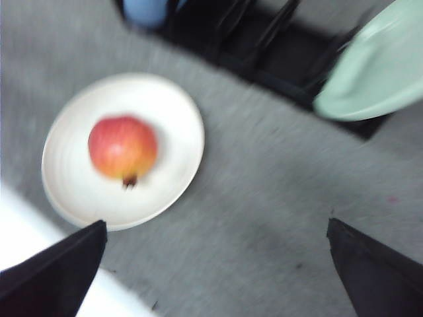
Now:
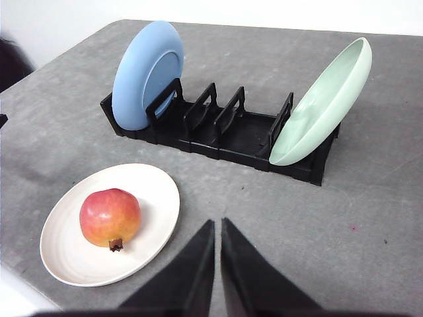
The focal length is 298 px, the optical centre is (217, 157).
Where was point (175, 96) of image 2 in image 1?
out of view
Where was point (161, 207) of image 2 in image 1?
[180, 140]
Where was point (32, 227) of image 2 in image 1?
[30, 139]
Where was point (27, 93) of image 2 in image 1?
out of view
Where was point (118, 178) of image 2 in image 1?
[130, 97]
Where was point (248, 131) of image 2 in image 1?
[291, 50]
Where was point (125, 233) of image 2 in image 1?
[140, 169]
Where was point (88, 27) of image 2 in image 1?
out of view
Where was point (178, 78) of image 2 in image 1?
out of view
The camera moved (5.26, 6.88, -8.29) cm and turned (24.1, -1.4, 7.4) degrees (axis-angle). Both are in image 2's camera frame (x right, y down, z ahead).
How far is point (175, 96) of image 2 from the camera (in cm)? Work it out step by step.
In image 1: out of view, so can't triangulate
Estimated depth ≈ 59.9 cm
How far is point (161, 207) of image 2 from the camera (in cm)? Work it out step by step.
In image 1: (180, 140)
Lens distortion: small
With the camera's turn undone = (180, 140) rotated by (-24.1, 1.4, -7.4) degrees = (192, 275)
Parallax in y = 275 − 207 = 68 px
Pixels from centre = 275 − 157 = 118 px
Depth = (focal length × move down − pixels from centre × move ahead) ÷ parallax = (298 × 6.88 − 118 × (-8.29)) ÷ 68 = (2050.24 − (-978.22)) ÷ 68 = 3028.46 ÷ 68 = 44.5 cm
